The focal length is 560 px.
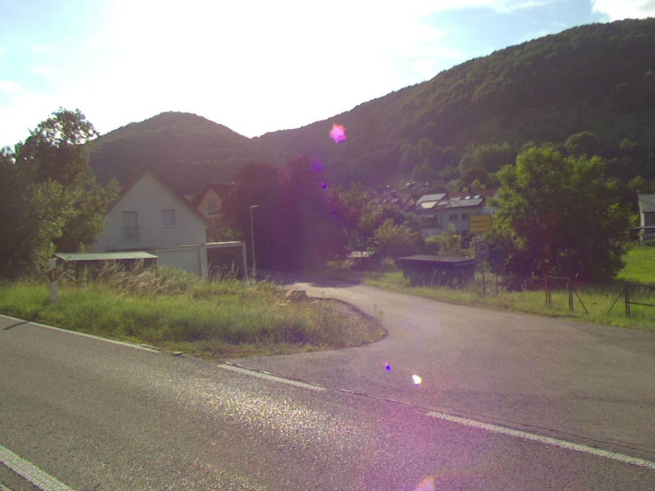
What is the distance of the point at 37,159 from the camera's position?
79.3 ft

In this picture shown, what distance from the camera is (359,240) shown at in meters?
54.3

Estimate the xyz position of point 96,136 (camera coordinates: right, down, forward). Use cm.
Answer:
(-1147, -525, 2789)

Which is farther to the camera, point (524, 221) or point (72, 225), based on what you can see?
point (524, 221)

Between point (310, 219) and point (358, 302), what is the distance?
2562 cm

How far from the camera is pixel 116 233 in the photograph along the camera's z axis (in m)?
41.1

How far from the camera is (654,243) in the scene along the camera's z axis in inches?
2657

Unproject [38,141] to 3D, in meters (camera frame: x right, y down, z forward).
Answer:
(-13.88, -4.87, 27.03)

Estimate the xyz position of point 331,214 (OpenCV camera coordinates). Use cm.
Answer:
(37, -265, 4843)

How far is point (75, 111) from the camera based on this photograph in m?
27.0

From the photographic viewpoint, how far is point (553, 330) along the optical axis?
1075cm

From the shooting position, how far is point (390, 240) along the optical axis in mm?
53715

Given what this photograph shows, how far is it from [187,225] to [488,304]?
29.7 meters

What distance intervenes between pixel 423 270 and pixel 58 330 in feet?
71.0

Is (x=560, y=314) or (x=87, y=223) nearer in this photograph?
(x=560, y=314)

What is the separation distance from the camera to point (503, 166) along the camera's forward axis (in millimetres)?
38235

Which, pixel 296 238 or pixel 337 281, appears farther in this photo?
pixel 296 238

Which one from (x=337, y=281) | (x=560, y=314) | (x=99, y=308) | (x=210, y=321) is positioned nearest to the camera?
(x=210, y=321)

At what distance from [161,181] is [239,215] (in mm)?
9556

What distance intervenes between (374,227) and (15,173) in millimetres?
45440

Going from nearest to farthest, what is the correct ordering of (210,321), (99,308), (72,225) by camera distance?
(210,321)
(99,308)
(72,225)

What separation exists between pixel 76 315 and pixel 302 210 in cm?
3583

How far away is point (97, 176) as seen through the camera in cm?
2935
